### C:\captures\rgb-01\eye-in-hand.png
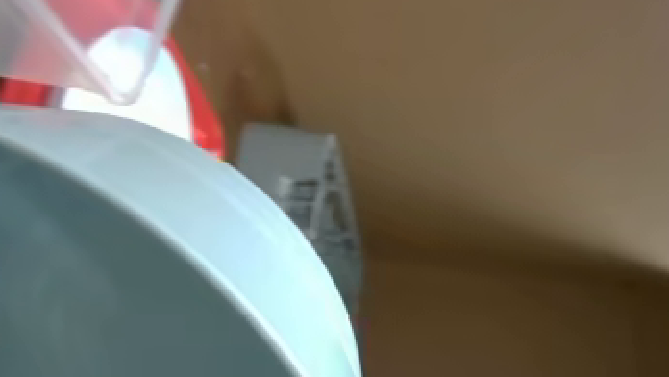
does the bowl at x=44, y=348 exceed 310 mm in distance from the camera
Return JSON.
{"estimate": false}
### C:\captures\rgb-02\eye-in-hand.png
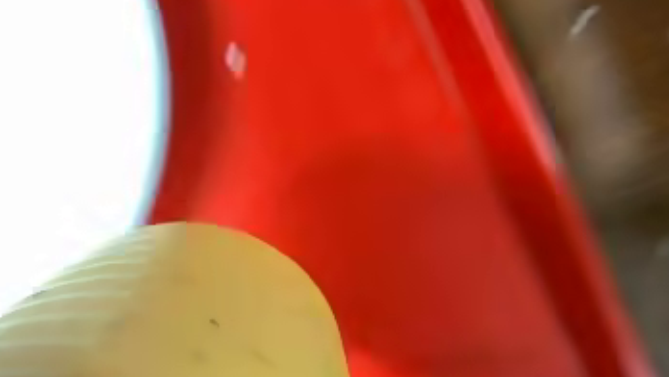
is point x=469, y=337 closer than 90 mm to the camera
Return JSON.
{"estimate": false}
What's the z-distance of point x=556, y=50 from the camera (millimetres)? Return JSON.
{"estimate_mm": 206}
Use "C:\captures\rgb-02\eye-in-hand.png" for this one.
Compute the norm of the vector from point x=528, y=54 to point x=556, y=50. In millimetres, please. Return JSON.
{"estimate_mm": 10}
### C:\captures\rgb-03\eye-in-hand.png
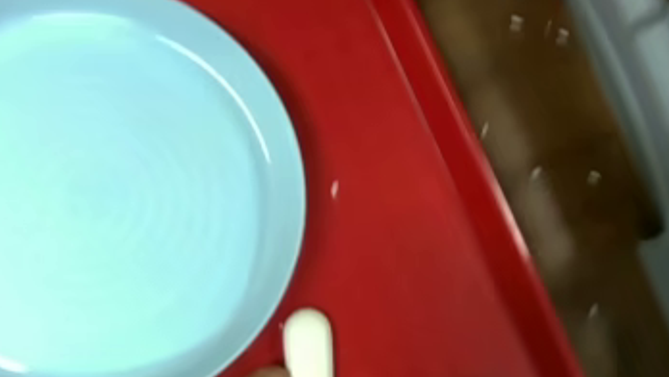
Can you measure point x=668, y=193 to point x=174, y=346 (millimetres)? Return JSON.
{"estimate_mm": 244}
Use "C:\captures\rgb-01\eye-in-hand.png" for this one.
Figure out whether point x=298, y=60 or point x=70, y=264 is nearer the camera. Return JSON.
{"estimate": "point x=70, y=264"}
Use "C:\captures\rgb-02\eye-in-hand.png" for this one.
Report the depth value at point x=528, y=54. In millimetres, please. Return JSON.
{"estimate_mm": 206}
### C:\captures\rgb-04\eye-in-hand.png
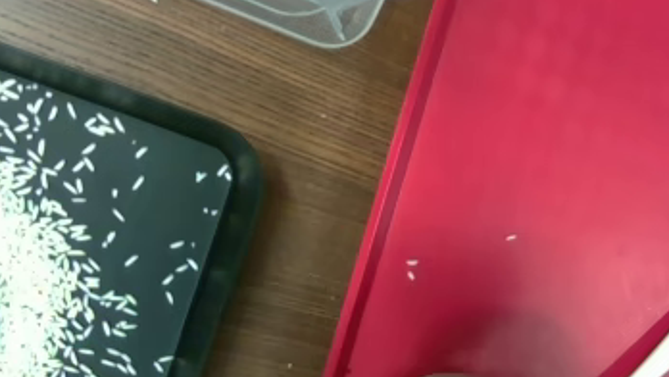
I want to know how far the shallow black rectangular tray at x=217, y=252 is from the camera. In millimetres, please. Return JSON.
{"estimate_mm": 295}
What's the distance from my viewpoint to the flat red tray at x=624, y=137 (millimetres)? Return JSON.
{"estimate_mm": 334}
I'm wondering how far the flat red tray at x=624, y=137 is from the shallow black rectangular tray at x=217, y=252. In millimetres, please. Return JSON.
{"estimate_mm": 223}
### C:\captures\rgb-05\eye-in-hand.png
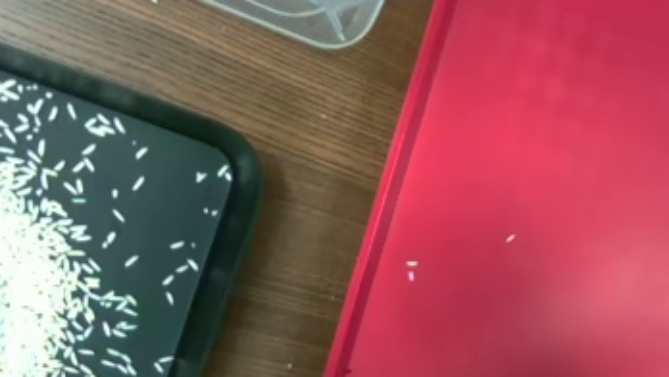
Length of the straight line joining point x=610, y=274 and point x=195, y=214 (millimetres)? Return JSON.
{"estimate_mm": 227}
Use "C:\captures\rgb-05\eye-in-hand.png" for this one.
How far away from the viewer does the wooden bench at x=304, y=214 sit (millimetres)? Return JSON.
{"estimate_mm": 305}
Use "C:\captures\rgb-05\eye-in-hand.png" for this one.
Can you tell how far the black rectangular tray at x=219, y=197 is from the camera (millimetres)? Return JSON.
{"estimate_mm": 294}
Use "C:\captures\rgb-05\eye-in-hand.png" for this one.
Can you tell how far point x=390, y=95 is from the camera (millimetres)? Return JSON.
{"estimate_mm": 309}
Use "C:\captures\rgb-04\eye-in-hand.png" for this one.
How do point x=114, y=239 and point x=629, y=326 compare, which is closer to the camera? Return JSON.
{"estimate": "point x=114, y=239"}
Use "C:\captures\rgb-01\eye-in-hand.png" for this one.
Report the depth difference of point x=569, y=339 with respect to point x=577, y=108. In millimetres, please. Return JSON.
{"estimate_mm": 392}
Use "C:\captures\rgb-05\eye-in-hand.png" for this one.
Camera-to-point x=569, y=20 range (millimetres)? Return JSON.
{"estimate_mm": 322}
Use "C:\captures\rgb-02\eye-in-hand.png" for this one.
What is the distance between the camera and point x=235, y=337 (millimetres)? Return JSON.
{"estimate_mm": 74}
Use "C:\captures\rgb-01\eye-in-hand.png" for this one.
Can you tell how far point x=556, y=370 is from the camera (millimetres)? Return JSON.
{"estimate_mm": 1100}
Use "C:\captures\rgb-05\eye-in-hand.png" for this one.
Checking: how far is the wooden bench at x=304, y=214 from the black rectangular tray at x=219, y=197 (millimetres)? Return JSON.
{"estimate_mm": 41}
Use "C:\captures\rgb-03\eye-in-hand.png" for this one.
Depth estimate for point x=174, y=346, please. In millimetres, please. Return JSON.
{"estimate_mm": 273}
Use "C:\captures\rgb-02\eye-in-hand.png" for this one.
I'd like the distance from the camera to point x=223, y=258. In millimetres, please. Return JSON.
{"estimate_mm": 97}
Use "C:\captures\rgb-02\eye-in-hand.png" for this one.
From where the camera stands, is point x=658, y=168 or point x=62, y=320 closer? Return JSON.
{"estimate": "point x=62, y=320"}
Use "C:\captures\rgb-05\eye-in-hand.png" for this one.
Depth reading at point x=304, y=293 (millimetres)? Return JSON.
{"estimate_mm": 309}
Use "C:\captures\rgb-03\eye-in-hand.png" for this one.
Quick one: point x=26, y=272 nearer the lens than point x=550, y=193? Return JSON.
{"estimate": true}
